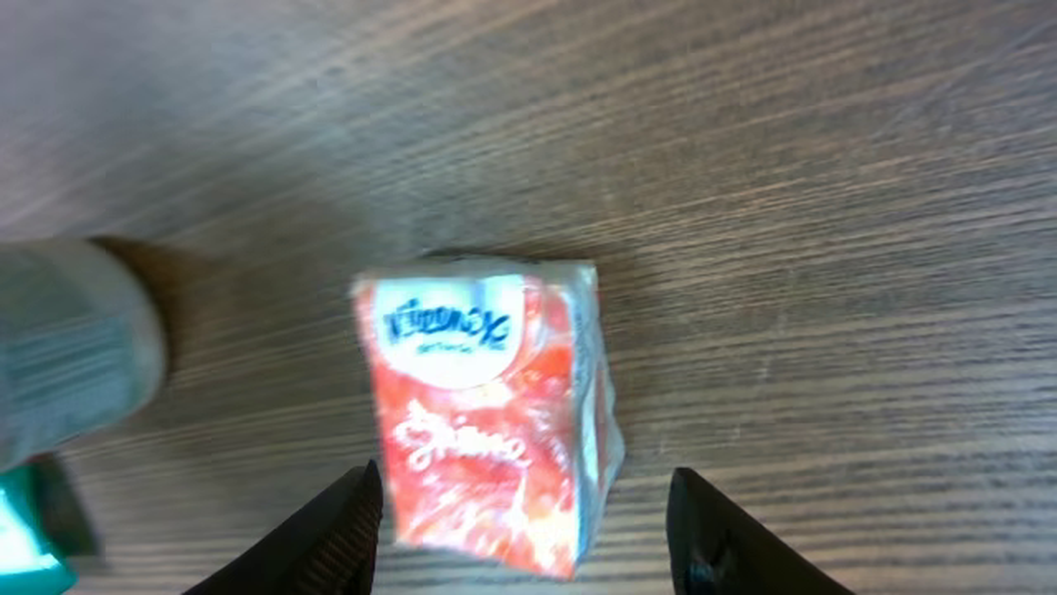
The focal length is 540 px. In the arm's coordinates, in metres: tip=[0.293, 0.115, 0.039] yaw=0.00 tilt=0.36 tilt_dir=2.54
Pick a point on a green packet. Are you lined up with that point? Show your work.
Green packet: at (35, 571)
Spot straight below the gripper: (553, 436)
Error right in the image ~ -0.227 m
Error up in the image ~ -0.108 m
Image right, in the arm's axes = (cos(yaw), sin(yaw)) = (cos(0.00), sin(0.00)) = (1.000, 0.000)
Image up, in the arm's axes = (-sin(yaw), cos(yaw)) = (0.000, 1.000)
Move = error right * image right + error up * image up = -0.227 * (1.000, 0.000) + (-0.108) * (0.000, 1.000) = (-0.227, -0.108) m
New position = tip + move = (0.293, 0.115) + (-0.227, -0.108) = (0.066, 0.007) m
Distance to move = sqrt((-0.227)**2 + (-0.108)**2) = 0.251 m
Lined up (within 0.02 m)? 0.251 >= 0.02, so no
